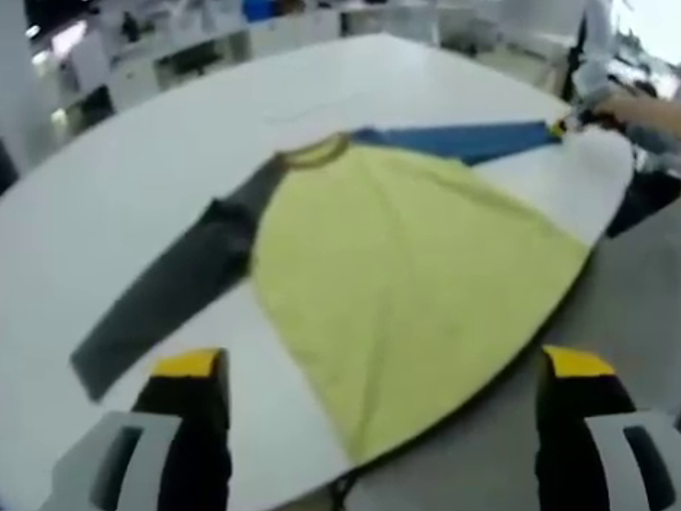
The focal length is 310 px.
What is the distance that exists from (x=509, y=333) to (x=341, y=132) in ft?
1.419

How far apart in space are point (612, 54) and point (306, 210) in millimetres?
1262

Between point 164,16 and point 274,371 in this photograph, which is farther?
point 164,16

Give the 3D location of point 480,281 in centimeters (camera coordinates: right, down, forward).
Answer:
(15.2, 3.1, 31.4)

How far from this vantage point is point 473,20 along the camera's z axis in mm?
2434

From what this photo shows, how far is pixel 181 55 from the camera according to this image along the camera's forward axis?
7.785ft

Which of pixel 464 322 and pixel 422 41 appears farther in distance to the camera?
pixel 422 41

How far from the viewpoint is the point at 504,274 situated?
0.315 meters

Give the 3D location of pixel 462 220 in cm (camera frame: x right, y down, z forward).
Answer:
(15.7, -4.3, 37.3)

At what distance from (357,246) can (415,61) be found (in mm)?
786

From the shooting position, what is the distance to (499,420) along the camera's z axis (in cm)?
22.3

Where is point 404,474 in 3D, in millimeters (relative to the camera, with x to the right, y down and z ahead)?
(46, 186, 207)

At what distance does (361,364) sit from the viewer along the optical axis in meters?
0.272

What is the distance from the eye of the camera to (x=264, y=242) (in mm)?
374

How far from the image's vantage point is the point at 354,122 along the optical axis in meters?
0.561

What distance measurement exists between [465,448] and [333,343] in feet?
0.516

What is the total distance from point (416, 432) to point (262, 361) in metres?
0.156

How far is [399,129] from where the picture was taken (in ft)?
1.738

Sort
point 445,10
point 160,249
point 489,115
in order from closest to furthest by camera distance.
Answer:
point 160,249 < point 489,115 < point 445,10

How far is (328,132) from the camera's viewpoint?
0.542 m

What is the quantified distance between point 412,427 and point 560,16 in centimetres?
518.3

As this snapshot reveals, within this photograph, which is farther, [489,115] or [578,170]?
[489,115]

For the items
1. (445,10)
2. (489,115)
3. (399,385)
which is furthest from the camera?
(445,10)
